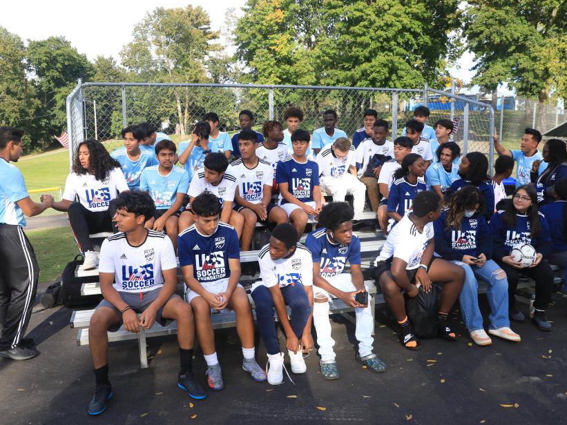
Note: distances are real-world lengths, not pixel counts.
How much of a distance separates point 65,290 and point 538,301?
17.0 feet

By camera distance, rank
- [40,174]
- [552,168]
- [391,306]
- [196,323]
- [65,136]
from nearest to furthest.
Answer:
1. [196,323]
2. [391,306]
3. [552,168]
4. [65,136]
5. [40,174]

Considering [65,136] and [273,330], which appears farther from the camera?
[65,136]

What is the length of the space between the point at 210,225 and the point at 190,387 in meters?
1.33

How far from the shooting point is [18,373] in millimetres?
4223

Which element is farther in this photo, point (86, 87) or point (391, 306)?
point (86, 87)

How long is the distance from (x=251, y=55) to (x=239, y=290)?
3338 centimetres

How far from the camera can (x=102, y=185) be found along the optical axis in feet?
17.6

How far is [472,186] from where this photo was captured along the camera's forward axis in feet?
15.6

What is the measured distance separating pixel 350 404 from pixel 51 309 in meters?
4.07

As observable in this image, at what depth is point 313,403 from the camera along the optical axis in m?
3.62

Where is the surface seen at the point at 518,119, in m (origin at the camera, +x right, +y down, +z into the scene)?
(9.33, -3.72, 17.85)

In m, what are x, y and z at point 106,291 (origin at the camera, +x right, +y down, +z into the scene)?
(-1.48, 0.66, 3.90)

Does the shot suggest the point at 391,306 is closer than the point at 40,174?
Yes

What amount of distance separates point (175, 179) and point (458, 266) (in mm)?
3388

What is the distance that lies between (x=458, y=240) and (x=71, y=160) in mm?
4707

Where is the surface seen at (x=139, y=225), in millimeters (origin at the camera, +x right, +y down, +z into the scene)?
(-1234, 115, 3969)

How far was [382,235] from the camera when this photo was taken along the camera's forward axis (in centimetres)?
637

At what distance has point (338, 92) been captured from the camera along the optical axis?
8983 millimetres

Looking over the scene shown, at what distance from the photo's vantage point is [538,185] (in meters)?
6.38

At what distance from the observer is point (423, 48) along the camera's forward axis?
88.4ft

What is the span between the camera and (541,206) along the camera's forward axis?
18.8 ft

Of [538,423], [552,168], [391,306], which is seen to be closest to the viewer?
[538,423]
